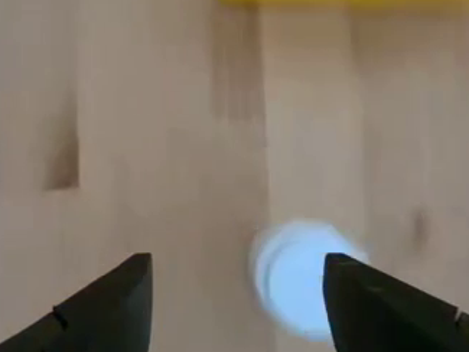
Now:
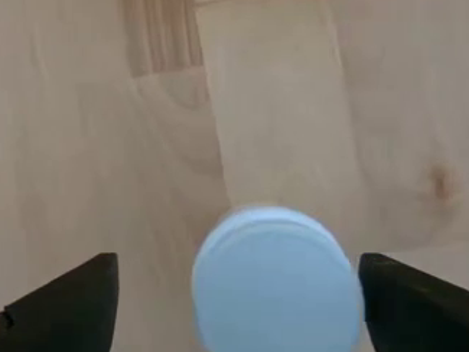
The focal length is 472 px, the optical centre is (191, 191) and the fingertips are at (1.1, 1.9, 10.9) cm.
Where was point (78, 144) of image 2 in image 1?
[165, 165]
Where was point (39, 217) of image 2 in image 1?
[128, 213]
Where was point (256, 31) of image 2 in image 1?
[305, 102]
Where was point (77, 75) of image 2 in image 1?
[170, 116]
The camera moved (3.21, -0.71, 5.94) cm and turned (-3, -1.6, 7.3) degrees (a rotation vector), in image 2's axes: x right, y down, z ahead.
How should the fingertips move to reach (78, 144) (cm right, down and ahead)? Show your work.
In image 1: (165, 165)
Lens distortion: small
With the camera's turn undone = (165, 165) rotated by (3, 1.6, -7.3) degrees = (173, 143)
Disparity in x = 173 − 78 = 95 px
Pixels from centre = 173 − 191 = -18 px
Depth = (focal length × move right − pixels from centre × move ahead) ÷ disparity = (472 × 3.21 − (-18) × 5.94) ÷ 95 = (1515.12 − (-106.92)) ÷ 95 = 1622.04 ÷ 95 = 17.1 cm
Right of the camera = (x − centre x) × depth ÷ focal length = (78 − 191) × 17.1 ÷ 472 = -4.1 cm
Down from the camera = (y − centre y) × depth ÷ focal length = (144 − 191) × 17.1 ÷ 472 = -1.7 cm
Offset = (right, down, depth) − fingertips = (-4.1, -1.7, 17.1) − (1.1, 1.9, 10.9) = (-5.2, -3.6, 6.2) cm
Between the fingers? no
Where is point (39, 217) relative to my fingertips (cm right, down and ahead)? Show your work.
In image 1: (128, 213)
Lens distortion: small
With the camera's turn undone = (128, 213) rotated by (3, 1.6, -7.3) degrees = (143, 195)
Disparity in x = 143 − 39 = 104 px
Pixels from centre = 143 − 191 = -48 px
Depth = (focal length × move right − pixels from centre × move ahead) ÷ disparity = (472 × 3.21 − (-48) × 5.94) ÷ 104 = (1515.12 − (-285.12)) ÷ 104 = 1800.24 ÷ 104 = 17.3 cm
Right of the camera = (x − centre x) × depth ÷ focal length = (39 − 191) × 17.3 ÷ 472 = -5.6 cm
Down from the camera = (y − centre y) × depth ÷ focal length = (217 − 191) × 17.3 ÷ 472 = 1.0 cm
Offset = (right, down, depth) − fingertips = (-5.6, 1.0, 17.3) − (1.1, 1.9, 10.9) = (-6.7, -0.9, 6.4) cm
Between the fingers? no
